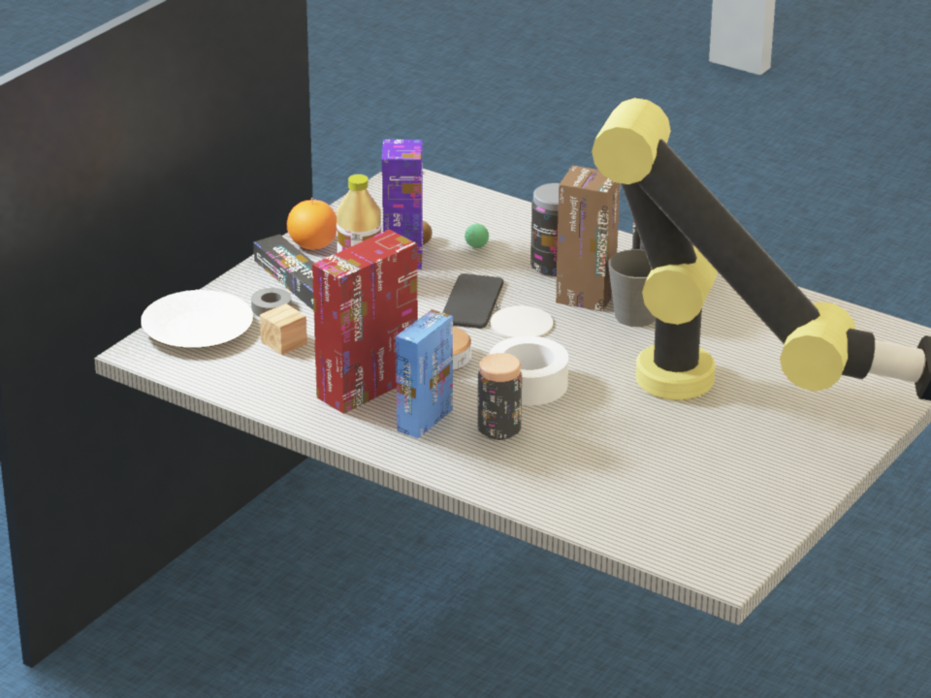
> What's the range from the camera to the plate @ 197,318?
12.5 ft
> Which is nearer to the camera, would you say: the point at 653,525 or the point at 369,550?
The point at 653,525
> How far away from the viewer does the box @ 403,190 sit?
12.7 ft
